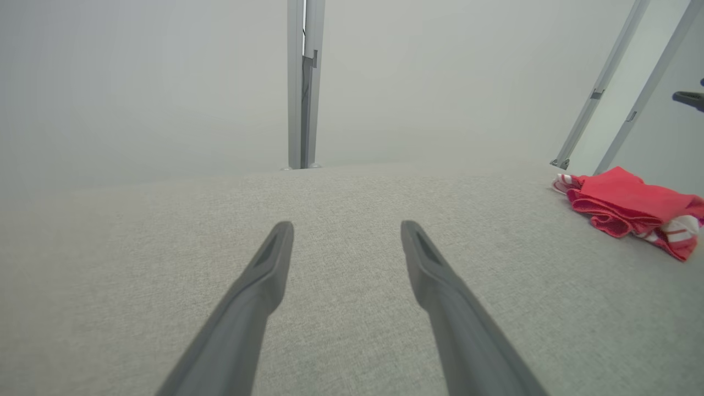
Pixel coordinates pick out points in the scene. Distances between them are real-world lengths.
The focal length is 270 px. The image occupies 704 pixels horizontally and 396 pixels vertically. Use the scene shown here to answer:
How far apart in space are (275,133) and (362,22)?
1.010 ft

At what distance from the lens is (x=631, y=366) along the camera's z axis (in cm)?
17.0

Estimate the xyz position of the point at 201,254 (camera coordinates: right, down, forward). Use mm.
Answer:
(-114, 49, 210)

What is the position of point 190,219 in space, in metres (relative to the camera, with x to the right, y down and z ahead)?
(-0.147, 0.026, 0.250)

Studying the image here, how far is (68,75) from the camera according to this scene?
0.44 metres

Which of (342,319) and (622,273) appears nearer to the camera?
(342,319)

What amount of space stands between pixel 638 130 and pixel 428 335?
46.27 inches

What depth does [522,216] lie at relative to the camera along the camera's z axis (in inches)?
12.37

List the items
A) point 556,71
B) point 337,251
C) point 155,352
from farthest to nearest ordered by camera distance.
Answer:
point 556,71 → point 337,251 → point 155,352

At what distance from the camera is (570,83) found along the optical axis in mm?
886

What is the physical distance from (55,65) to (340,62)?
51.3 centimetres

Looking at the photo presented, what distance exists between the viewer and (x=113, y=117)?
503 millimetres

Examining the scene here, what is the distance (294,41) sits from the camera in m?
0.55

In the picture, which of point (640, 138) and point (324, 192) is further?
point (640, 138)

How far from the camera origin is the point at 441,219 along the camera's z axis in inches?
11.27

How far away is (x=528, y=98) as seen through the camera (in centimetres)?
85.8

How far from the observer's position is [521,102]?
855 millimetres

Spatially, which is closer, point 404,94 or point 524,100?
point 404,94

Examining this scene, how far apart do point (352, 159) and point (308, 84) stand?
234 millimetres

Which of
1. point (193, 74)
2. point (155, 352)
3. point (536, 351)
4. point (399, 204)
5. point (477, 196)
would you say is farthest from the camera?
point (193, 74)

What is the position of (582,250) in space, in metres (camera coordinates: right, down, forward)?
(0.235, 0.059, 0.269)

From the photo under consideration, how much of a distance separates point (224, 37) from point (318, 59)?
0.19 metres

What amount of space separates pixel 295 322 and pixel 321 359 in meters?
0.03
